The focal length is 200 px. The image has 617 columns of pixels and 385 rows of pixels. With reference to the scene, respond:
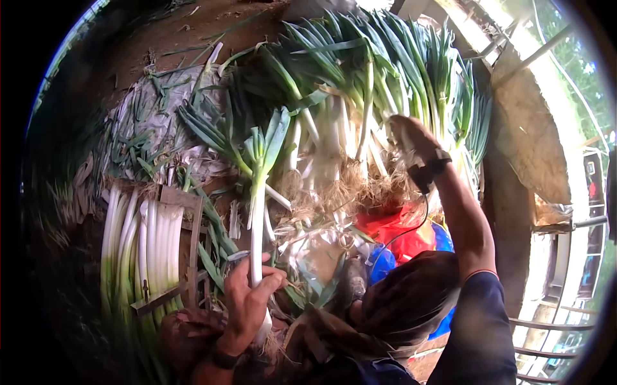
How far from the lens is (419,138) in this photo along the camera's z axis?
1.256 ft

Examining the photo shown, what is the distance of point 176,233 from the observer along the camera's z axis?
454 mm

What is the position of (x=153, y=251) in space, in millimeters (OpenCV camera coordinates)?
(-422, 140, 342)

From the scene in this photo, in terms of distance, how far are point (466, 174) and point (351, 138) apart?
0.457 meters

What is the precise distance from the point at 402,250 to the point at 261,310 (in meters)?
0.601

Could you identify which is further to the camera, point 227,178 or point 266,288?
point 227,178

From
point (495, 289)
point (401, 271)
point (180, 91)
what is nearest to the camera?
point (495, 289)

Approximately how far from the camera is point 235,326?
21.4 cm

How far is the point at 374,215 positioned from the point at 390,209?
3.05 inches

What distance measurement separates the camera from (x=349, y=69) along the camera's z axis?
567mm

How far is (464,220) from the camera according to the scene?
0.276 metres

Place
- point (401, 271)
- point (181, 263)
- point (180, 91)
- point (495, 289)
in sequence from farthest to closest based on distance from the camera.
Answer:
point (180, 91)
point (181, 263)
point (401, 271)
point (495, 289)

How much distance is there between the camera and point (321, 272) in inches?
27.61

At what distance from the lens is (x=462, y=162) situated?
596mm

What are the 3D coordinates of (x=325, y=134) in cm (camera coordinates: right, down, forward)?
(1.1, -19.3, 60.4)

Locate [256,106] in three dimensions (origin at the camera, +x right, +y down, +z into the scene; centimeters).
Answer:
(-26.2, -35.5, 69.9)

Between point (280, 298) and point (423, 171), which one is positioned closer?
point (423, 171)

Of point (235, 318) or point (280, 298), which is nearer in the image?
point (235, 318)

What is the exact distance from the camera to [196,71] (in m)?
0.755

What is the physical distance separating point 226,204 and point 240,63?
2.386 feet

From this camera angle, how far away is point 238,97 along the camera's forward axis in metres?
0.713

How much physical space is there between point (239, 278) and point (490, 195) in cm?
125.2

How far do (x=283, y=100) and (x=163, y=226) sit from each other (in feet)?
1.887
